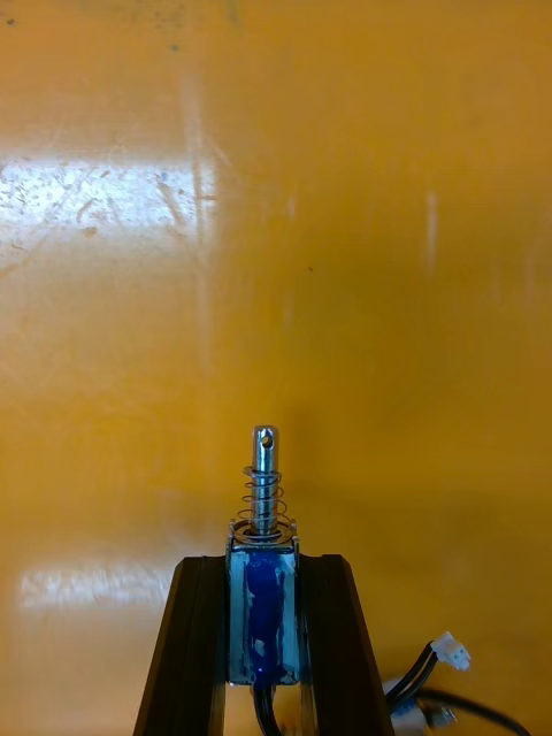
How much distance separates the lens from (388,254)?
11.7 cm

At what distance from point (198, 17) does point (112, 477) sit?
0.12 metres

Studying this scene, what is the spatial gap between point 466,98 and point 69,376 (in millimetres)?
124

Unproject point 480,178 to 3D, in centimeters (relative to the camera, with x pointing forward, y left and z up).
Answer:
(11.4, -5.5, 4.5)

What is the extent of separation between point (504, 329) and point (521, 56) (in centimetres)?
6.7

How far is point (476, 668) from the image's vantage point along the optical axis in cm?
14.1

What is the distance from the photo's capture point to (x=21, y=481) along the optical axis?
12.8 cm

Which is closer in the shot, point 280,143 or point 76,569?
point 280,143

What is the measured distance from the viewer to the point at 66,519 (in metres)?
0.13

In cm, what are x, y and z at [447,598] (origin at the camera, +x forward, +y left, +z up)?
(13.6, -5.6, -7.3)

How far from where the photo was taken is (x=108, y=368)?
0.12 metres

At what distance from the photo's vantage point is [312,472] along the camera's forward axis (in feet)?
0.42

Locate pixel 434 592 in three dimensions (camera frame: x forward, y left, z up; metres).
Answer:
(0.136, -0.051, -0.071)

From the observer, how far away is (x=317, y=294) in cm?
11.9

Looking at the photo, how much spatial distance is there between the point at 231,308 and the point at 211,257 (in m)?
0.01

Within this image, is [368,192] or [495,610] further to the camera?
[495,610]

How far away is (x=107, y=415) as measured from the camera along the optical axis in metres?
0.12

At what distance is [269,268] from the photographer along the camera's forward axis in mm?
117

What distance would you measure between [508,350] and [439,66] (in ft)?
0.24

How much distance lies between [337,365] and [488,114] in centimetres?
7.3

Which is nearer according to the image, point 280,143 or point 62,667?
point 280,143
